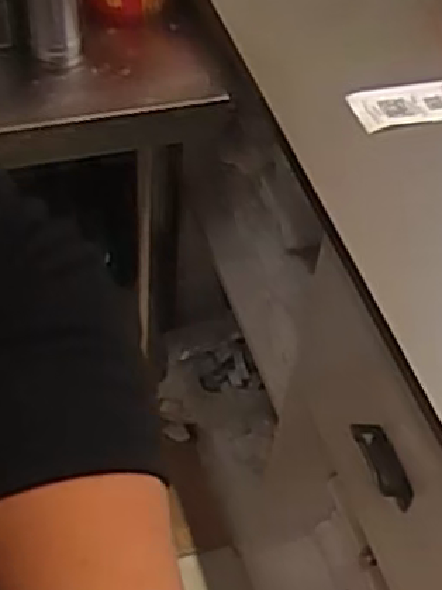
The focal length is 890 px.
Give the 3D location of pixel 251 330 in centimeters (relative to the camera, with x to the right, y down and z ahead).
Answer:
(4.1, 4.8, 120.6)

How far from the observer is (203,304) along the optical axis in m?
1.403

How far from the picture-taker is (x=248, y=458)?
1.428m

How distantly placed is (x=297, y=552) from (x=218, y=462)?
0.205 metres

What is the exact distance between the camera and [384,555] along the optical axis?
838 mm

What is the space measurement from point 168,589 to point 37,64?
815 millimetres

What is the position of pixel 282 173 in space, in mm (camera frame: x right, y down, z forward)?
(77, -151, 1136)

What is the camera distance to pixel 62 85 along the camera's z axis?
38.74 inches

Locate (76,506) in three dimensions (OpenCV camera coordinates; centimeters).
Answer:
(-4.5, 6.6, 27.2)

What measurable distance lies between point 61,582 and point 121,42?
856 millimetres

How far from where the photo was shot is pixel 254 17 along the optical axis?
102.7cm

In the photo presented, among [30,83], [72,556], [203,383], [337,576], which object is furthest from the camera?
[203,383]

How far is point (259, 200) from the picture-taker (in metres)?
1.196

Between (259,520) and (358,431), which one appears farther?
(259,520)

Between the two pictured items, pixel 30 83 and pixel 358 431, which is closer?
pixel 358 431

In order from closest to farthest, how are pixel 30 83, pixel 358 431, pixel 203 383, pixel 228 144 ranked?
pixel 358 431, pixel 30 83, pixel 228 144, pixel 203 383

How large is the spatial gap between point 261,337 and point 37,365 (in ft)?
2.948

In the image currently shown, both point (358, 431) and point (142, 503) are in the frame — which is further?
point (358, 431)

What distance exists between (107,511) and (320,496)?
43.59 inches

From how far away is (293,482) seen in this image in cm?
137.1

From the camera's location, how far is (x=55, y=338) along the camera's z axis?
30.1 cm

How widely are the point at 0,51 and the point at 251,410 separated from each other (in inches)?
27.63

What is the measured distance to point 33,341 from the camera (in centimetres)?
29.9
